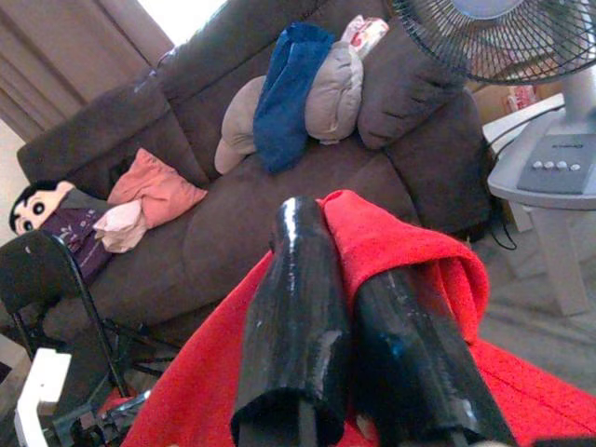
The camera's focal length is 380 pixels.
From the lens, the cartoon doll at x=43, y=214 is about 1413 mm away.
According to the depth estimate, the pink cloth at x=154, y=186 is 1306 mm from the camera.
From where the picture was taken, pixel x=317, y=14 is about 1159 mm away.
